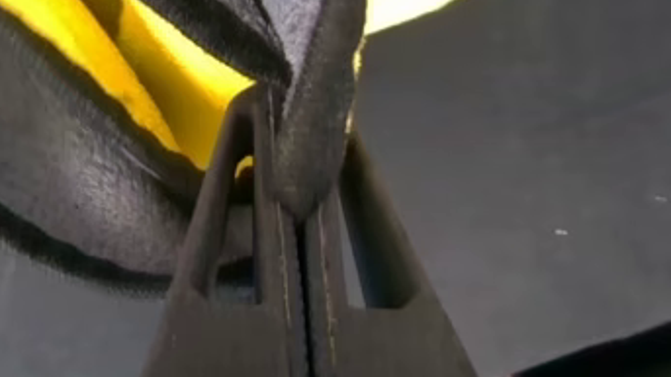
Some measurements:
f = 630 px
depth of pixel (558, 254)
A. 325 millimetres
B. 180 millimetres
A

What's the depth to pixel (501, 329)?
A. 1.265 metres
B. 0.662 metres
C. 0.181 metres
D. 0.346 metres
D

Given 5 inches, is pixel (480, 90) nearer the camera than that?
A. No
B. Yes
A

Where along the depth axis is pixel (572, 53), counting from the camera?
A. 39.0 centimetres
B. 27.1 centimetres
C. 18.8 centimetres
B

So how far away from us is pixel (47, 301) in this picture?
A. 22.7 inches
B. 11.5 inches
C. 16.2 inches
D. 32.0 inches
B

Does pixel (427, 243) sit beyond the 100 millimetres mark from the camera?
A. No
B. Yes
B

